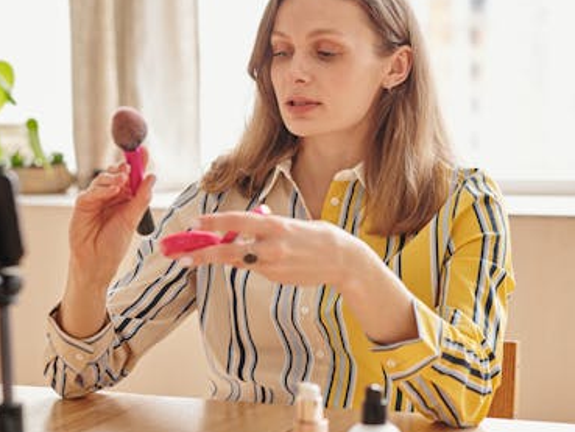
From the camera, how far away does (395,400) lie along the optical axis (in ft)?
5.81

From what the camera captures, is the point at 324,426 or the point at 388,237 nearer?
the point at 324,426

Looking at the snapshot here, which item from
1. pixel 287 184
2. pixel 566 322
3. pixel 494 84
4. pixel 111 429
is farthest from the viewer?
pixel 494 84

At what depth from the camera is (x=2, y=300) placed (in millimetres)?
964

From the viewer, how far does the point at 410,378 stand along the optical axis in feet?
4.87

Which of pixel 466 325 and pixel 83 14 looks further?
pixel 83 14

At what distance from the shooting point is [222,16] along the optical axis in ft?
10.6

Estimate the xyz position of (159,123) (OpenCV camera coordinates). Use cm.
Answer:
(-33, -24, 316)

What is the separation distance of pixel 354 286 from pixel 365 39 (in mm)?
580

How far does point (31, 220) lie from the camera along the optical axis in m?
3.07

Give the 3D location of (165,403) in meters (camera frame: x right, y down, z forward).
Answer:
(-0.16, 0.25, 1.63)

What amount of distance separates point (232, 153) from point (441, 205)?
14.9 inches

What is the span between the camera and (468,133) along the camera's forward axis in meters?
3.05

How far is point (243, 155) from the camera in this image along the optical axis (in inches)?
76.9

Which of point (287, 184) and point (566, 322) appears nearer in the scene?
point (287, 184)

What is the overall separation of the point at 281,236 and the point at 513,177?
1.85 meters

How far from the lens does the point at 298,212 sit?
1.89 m

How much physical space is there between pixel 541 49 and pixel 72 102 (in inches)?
48.3

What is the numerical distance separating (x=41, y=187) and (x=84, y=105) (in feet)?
0.90

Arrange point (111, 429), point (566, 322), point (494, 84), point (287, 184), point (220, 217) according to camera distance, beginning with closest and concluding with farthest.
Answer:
1. point (220, 217)
2. point (111, 429)
3. point (287, 184)
4. point (566, 322)
5. point (494, 84)

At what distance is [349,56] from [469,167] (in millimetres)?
250

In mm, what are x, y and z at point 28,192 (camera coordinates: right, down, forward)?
(-706, -64, 3323)

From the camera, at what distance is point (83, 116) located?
3205 millimetres
